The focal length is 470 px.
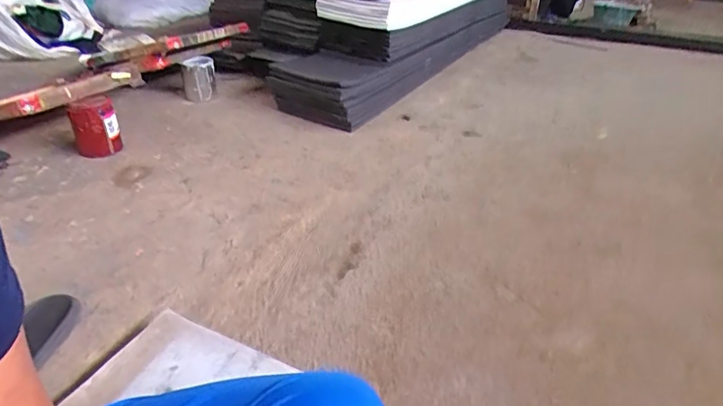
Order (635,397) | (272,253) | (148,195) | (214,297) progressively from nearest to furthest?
(635,397)
(214,297)
(272,253)
(148,195)

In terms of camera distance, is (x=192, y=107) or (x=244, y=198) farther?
(x=192, y=107)

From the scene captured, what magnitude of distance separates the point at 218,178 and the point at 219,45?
0.627 metres

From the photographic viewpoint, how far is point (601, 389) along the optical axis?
0.659 meters

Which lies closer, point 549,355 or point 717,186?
point 549,355

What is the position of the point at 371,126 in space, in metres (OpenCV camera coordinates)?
(0.028, -0.226, 1.376)

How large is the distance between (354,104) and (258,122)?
0.284m

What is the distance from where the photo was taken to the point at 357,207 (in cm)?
109.6

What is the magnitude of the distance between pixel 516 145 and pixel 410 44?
429mm

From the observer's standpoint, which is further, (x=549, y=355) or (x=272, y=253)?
(x=272, y=253)

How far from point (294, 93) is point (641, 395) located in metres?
1.073

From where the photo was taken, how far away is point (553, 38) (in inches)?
58.14

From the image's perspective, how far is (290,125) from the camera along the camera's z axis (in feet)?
4.305

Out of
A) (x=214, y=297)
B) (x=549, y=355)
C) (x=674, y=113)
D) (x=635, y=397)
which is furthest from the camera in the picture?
(x=674, y=113)

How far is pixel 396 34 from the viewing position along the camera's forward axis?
1.213 m

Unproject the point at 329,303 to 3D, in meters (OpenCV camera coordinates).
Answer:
(-0.054, 0.171, 0.793)

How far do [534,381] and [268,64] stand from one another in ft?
3.731

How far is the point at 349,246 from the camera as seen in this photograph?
0.928 m

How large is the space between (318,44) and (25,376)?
112.1 cm

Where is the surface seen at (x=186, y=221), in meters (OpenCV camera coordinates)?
(-0.356, 0.038, 0.948)

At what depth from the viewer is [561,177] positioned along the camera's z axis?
1.024 metres

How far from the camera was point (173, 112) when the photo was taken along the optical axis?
1408 mm

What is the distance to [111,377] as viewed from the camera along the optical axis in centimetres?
65.2
